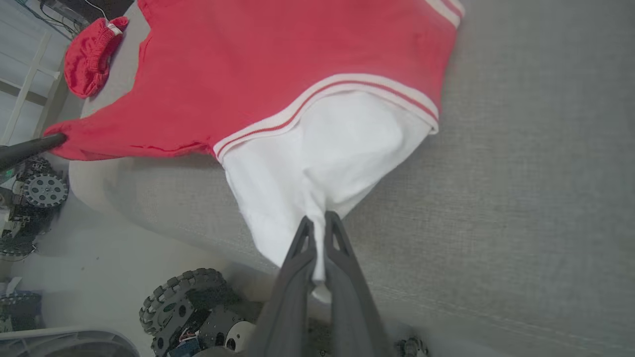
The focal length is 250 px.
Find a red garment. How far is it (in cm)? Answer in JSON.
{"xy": [93, 46], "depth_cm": 43.5}
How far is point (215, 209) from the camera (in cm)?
23.1
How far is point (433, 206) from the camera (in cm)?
14.4
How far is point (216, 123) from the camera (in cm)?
20.0
